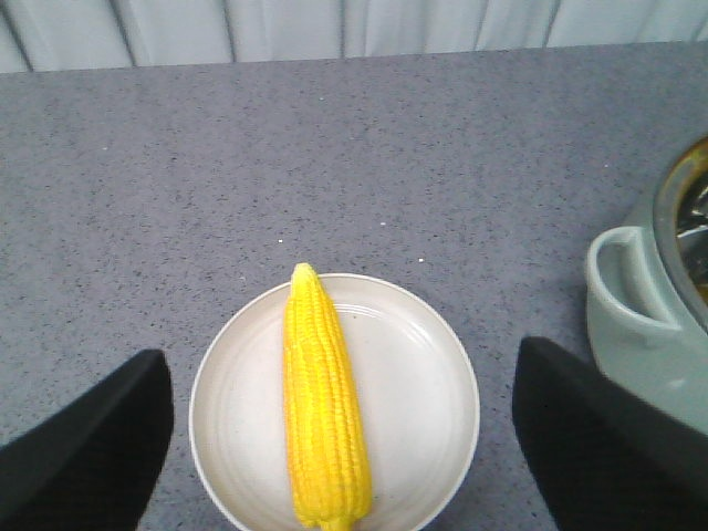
> Please tell me the depth of the white plate near [437, 377] as seen from the camera. Reply in plain English.
It's 15.7 inches away.
> Between the surface at [502, 257] and the cob near [323, 399], which is at greater depth? Reply in plain English.
the surface at [502, 257]
> Is the surface at [558, 367] less than 2 inches away from where the picture was taken?
no
> Range to the surface at [173, 502]? Reply in plain English.
That's 14.3 inches.
